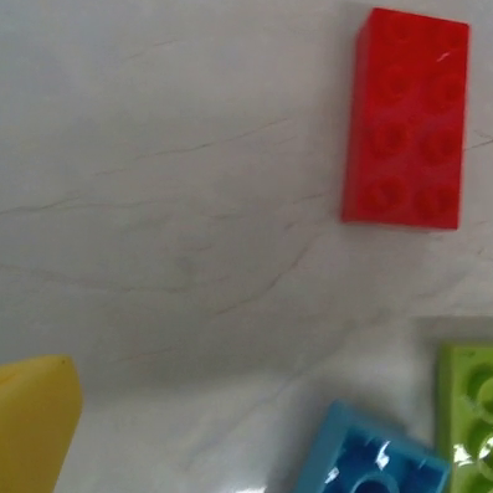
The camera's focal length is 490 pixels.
<question>Seen from the camera, does reaching the lime lego seen at (491,424) from its left put the hand between the blue lego seen at (368,472) and the lime lego seen at (491,424)?</question>
<answer>Yes.</answer>
<question>If the frame were rotated by one half-turn, where would the red studded lego seen at (405,135) sit relative to the lime lego seen at (491,424), right or left?</question>
<answer>Right.</answer>
<question>If the blue lego seen at (368,472) were shoved to the right across the picture, would it head toward the middle or the edge?</question>
<answer>The edge.</answer>
<question>If the photo were read like a map with north at the top, which of the red studded lego seen at (405,135) or the blue lego seen at (368,472) would be further south?</question>
<answer>The blue lego.</answer>
